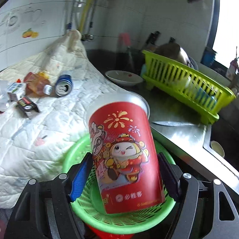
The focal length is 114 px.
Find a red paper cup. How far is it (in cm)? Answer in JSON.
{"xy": [124, 161], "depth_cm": 8.1}
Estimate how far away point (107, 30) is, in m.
0.58
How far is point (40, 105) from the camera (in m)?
0.28
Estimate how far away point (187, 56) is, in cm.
38.2
